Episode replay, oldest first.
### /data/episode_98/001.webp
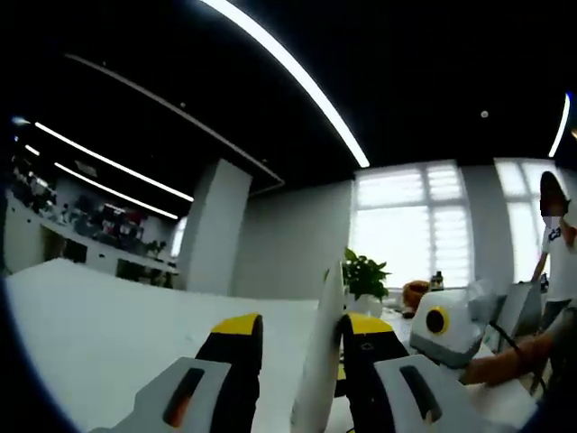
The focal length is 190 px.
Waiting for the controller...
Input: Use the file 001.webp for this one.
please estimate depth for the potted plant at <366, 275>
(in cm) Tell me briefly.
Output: Looks like 92 cm.
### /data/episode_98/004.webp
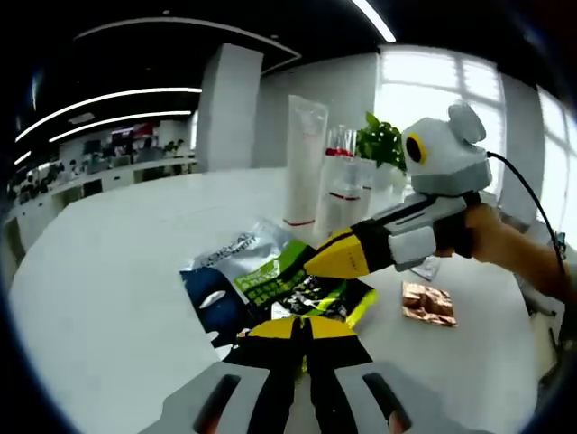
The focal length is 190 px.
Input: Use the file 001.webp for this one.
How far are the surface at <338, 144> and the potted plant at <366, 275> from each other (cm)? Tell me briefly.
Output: 222 cm or so.
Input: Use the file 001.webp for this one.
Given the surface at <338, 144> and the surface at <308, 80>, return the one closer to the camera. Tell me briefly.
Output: Should be the surface at <308, 80>.
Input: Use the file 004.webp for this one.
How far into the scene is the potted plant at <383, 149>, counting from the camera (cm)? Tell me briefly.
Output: Looks like 75 cm.
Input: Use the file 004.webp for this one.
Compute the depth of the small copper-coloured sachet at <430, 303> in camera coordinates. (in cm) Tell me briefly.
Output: Close to 15 cm.
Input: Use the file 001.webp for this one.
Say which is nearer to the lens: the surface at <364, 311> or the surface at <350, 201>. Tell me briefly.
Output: That's the surface at <364, 311>.
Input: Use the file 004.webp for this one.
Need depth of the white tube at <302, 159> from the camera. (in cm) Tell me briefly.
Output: The white tube at <302, 159> sits about 21 cm away.
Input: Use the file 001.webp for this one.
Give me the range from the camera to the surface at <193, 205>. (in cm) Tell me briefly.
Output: Maybe 285 cm.
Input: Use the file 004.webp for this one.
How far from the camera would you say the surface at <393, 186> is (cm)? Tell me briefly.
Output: The surface at <393, 186> sits about 79 cm away.
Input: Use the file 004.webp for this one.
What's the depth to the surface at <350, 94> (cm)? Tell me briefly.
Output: The camera is 203 cm from the surface at <350, 94>.
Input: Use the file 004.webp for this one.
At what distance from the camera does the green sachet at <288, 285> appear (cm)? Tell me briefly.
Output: The camera is 17 cm from the green sachet at <288, 285>.
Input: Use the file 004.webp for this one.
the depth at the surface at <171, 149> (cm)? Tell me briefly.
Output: Roughly 364 cm.
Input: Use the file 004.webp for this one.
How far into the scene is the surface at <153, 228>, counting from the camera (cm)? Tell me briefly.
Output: About 25 cm from the camera.
